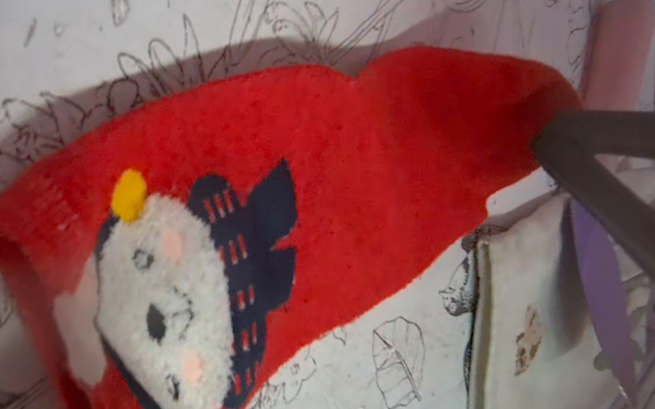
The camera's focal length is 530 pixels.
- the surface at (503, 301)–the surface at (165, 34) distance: 21.8 centimetres
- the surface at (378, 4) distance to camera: 20.2 centimetres
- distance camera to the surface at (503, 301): 29.3 centimetres
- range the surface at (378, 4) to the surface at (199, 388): 13.8 centimetres
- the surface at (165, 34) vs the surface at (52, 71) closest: The surface at (52, 71)
